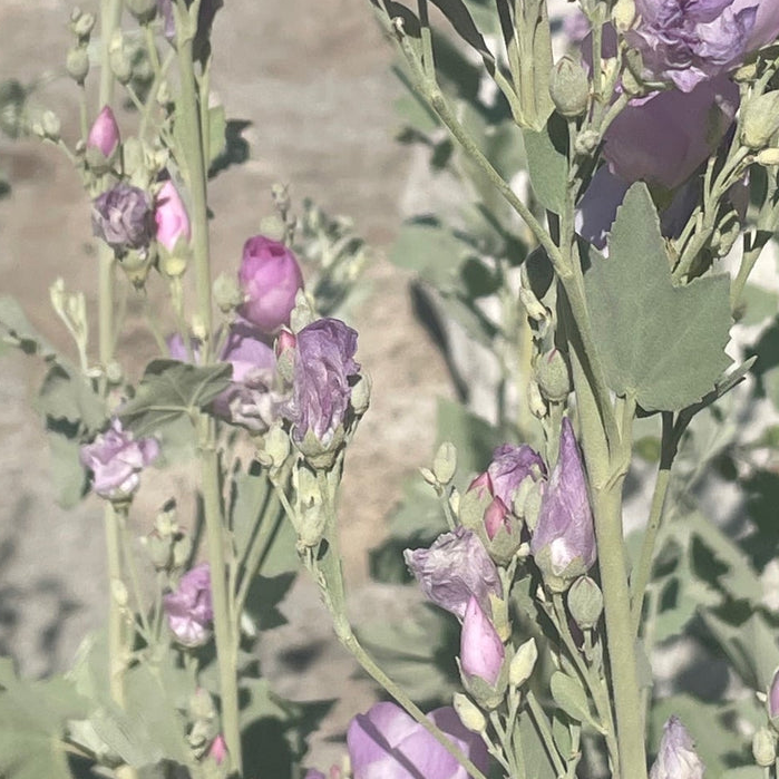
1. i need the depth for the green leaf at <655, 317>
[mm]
Around 495 mm.
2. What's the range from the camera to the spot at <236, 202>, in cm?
Around 195 cm.
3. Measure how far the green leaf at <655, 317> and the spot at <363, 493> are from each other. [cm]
Around 107 cm.
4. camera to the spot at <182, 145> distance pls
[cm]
Around 67 cm.
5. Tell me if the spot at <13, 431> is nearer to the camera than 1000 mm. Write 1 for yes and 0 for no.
0
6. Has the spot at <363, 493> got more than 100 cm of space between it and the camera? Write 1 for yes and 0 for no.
1
